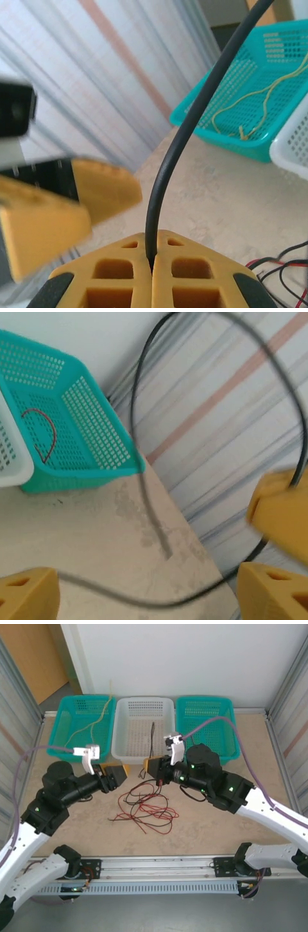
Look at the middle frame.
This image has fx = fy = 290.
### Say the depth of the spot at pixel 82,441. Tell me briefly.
The spot at pixel 82,441 sits 67.9 cm from the camera.

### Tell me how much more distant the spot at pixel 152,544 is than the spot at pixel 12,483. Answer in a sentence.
The additional distance from the camera to the spot at pixel 152,544, beyond the spot at pixel 12,483, is 28.2 cm.

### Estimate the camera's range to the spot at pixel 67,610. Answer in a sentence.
The spot at pixel 67,610 lies at roughly 40.8 cm from the camera.

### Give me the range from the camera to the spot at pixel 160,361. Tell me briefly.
The depth of the spot at pixel 160,361 is 89.7 cm.

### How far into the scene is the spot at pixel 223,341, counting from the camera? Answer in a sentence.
In this image, the depth of the spot at pixel 223,341 is roughly 79.3 cm.

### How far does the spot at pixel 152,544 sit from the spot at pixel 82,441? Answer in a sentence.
The distance of the spot at pixel 82,441 from the spot at pixel 152,544 is about 28.8 cm.

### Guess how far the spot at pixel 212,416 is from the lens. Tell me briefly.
The depth of the spot at pixel 212,416 is 82.2 cm.

